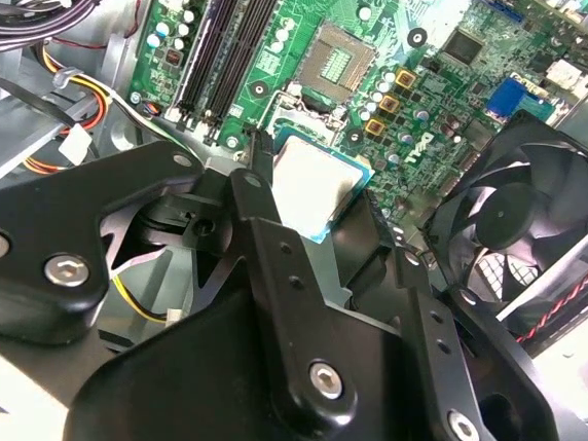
the surface at (x=279, y=136) camera depth = 141mm.
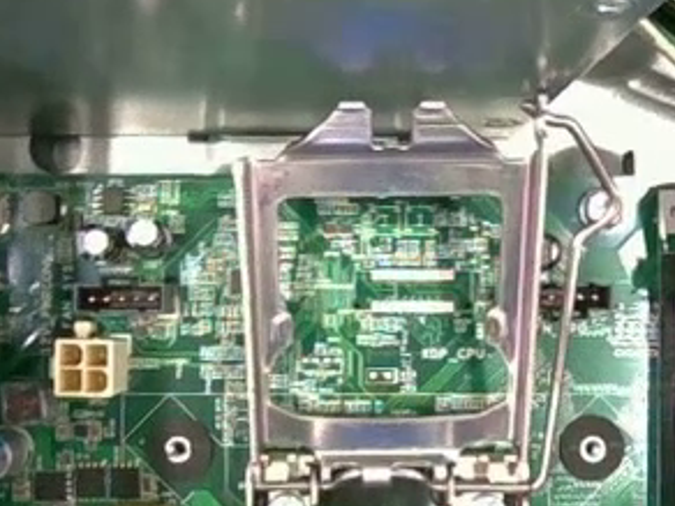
the surface at (x=424, y=389) camera depth = 166mm.
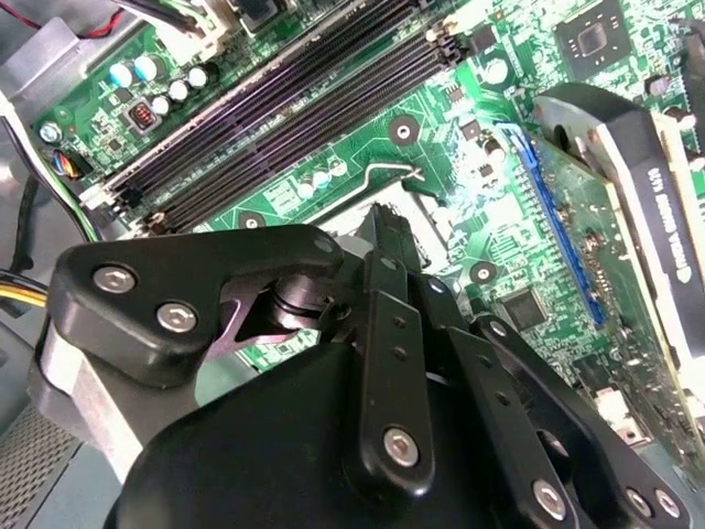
the surface at (x=532, y=90) camera depth = 160mm.
